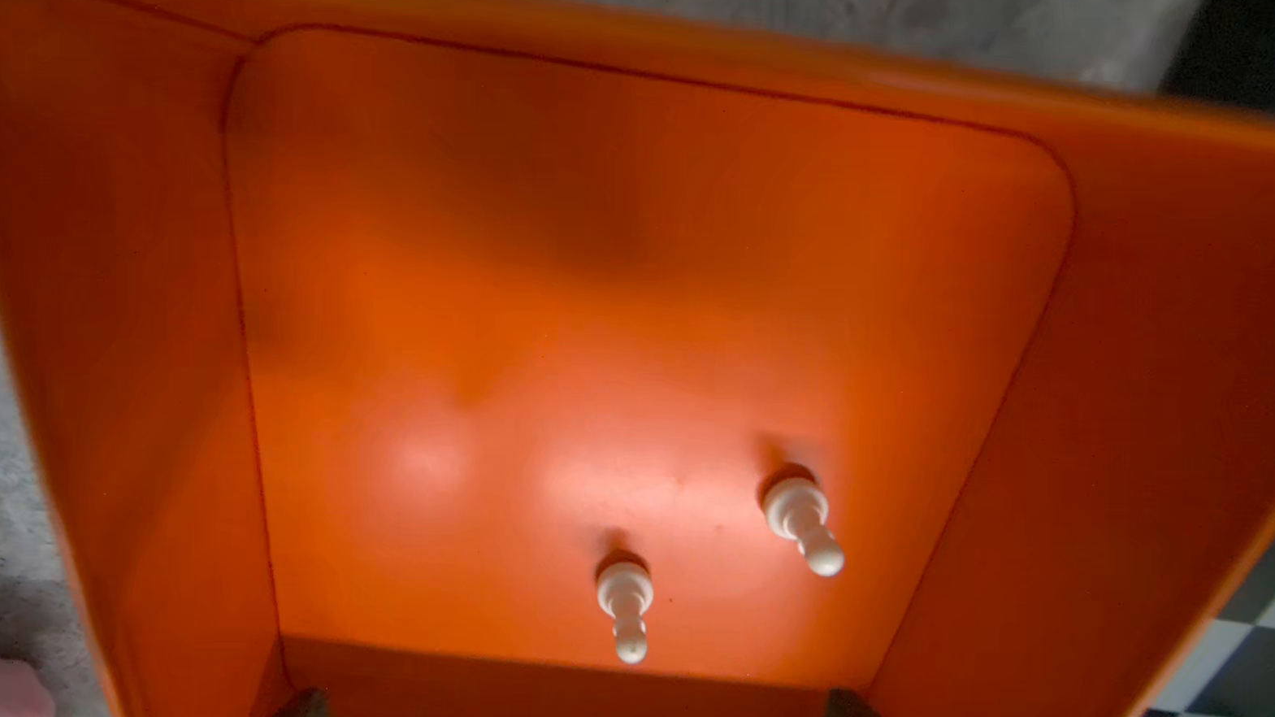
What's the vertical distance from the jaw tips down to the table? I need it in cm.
About 6.1 centimetres
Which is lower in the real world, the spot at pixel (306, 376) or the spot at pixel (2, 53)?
The spot at pixel (306, 376)
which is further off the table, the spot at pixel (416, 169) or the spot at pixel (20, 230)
The spot at pixel (20, 230)
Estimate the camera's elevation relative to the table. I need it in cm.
About 12.7 centimetres
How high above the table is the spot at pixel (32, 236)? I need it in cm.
About 5.4 centimetres
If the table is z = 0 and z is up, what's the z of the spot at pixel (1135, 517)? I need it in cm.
About 4.2 centimetres
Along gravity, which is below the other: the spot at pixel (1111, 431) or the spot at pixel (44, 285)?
The spot at pixel (1111, 431)
